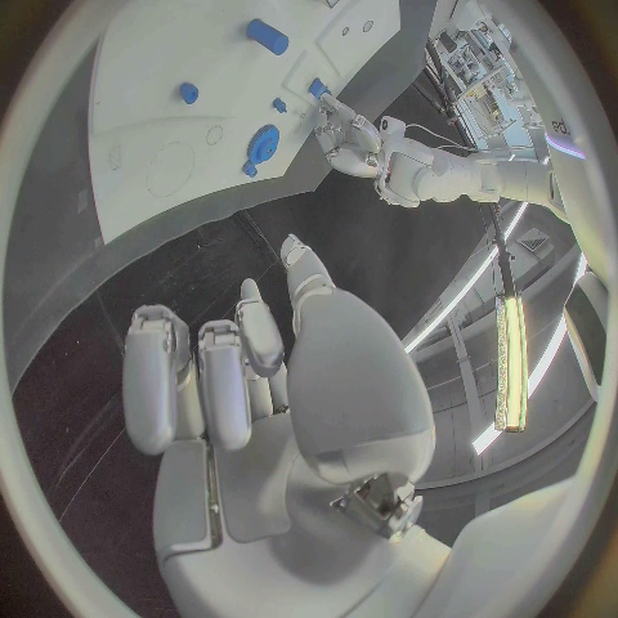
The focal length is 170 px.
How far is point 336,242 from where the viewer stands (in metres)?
0.871

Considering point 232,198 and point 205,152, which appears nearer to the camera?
point 205,152

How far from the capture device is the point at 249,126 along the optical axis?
0.187m

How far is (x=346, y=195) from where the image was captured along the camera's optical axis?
0.745 m

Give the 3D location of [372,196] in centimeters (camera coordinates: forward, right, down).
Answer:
(71.8, 32.9, -42.2)

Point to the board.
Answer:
(168, 53)

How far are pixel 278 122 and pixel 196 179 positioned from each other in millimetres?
151

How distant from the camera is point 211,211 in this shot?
28.1cm

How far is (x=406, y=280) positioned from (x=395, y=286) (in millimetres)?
63

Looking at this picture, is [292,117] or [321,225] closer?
[292,117]

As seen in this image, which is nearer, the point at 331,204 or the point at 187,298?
the point at 187,298

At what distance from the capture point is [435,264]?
736 mm

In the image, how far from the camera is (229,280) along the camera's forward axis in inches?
31.20

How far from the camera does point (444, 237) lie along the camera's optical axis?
66.6 cm

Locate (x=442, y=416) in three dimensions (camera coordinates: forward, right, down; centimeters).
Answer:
(163.7, 178.5, 111.6)

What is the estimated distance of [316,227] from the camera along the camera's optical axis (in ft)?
2.853

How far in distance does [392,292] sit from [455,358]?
200.2 cm

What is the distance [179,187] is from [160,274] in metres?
0.598
